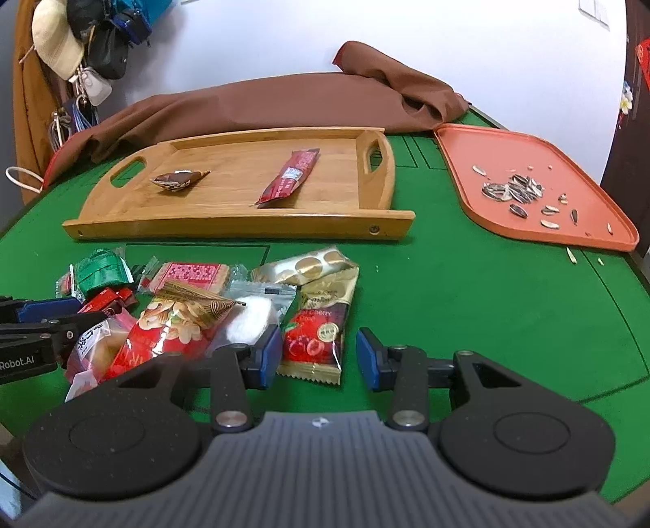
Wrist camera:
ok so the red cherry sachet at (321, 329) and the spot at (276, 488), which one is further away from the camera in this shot the red cherry sachet at (321, 329)
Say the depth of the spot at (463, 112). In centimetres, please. ~58.2 cm
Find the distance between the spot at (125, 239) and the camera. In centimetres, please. ~27.1 cm
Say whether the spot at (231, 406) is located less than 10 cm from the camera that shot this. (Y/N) Y
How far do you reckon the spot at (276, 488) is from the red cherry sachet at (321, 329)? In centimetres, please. ~12.3 cm
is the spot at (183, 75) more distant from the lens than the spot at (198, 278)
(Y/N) Y
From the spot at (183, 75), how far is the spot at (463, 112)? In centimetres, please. ~96.3 cm
